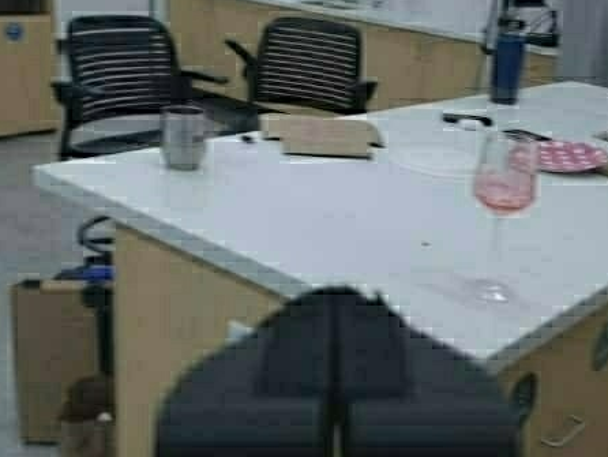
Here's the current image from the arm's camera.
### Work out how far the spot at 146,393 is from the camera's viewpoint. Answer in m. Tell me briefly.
That's 1.49 meters.

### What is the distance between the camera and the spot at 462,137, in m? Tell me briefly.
About 2.03 meters from the camera.

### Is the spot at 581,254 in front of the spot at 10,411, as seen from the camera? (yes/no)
Yes.

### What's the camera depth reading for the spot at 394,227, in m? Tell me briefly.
Maybe 1.39 meters.

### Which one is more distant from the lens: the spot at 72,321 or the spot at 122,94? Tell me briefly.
The spot at 122,94 is farther.

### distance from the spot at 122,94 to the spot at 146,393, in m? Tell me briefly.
roughly 1.38 meters

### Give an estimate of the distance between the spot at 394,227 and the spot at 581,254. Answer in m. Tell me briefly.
The distance is about 0.29 meters.

